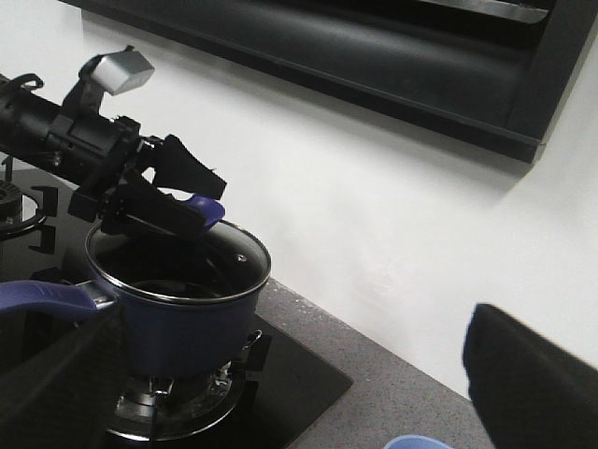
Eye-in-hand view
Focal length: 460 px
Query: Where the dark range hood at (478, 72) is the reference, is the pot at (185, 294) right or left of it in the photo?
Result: Left
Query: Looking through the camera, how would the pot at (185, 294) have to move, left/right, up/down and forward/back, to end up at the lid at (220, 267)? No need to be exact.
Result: 0.02 m right, then 0.02 m up, then 0.05 m forward
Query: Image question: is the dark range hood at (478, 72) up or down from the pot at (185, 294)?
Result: Up
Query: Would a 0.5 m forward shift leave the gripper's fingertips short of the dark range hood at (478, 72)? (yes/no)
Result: No
